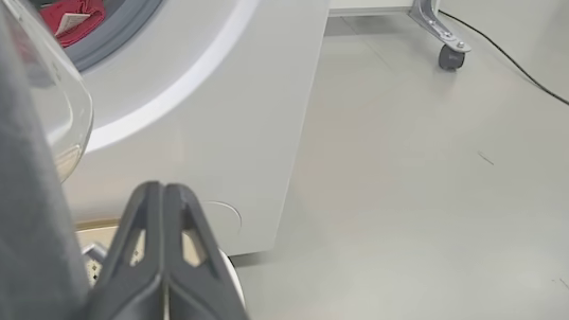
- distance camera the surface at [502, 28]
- 47.5 inches
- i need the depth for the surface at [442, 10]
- 48.4 inches
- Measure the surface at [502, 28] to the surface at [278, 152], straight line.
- 35.4 inches
